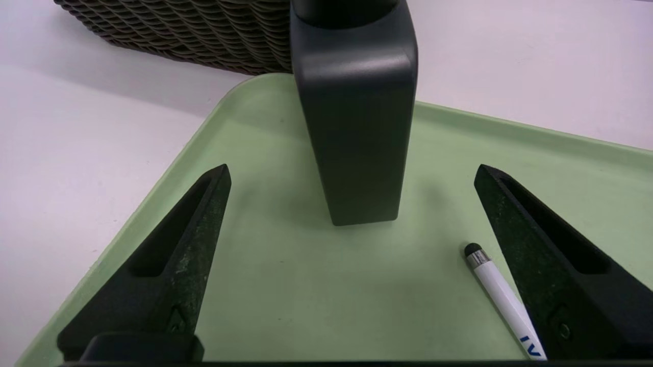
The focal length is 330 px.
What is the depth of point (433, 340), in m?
0.142
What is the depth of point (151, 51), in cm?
27.3
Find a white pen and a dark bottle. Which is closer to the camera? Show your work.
White pen: at (511, 307), depth ≈ 13.9 cm
Dark bottle: at (352, 34), depth ≈ 9.2 cm
Depths: 9.2 < 13.9
Closer to the camera: dark bottle
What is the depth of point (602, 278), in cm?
7.1
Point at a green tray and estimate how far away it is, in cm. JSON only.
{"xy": [357, 292], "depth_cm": 15.6}
